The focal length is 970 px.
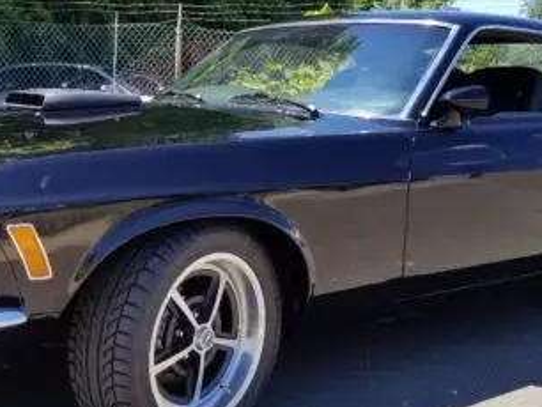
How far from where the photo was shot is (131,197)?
9.23 feet

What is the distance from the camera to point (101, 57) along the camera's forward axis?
1383 cm

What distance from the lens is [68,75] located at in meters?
13.2

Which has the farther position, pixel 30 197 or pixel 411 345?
pixel 411 345

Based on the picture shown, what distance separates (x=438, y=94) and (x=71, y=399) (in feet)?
5.95

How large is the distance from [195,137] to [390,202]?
797mm

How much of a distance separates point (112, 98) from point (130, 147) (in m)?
0.94

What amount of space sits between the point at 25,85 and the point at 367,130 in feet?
33.2

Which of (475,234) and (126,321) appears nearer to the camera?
(126,321)

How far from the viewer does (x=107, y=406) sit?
9.31 ft

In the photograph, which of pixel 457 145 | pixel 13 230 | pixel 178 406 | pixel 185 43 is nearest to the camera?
pixel 13 230

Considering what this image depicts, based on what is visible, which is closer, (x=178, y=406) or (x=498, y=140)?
(x=178, y=406)

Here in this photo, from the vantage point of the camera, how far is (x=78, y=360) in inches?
112

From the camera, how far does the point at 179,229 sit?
2979 mm

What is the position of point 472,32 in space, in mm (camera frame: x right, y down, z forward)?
(838, -713, 4081)

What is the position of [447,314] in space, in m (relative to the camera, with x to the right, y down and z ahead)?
(0.88, 0.55, 4.86)

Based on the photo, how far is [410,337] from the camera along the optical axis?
175 inches

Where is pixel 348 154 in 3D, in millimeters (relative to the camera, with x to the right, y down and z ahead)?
(270, -170, 3409)

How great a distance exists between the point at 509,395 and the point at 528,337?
34.7 inches

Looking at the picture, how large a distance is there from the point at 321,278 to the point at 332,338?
108cm

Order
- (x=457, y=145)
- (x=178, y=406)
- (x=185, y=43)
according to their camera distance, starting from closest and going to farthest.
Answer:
1. (x=178, y=406)
2. (x=457, y=145)
3. (x=185, y=43)

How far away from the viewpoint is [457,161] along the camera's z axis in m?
3.78

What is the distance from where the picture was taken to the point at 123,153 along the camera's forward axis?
2.89 metres
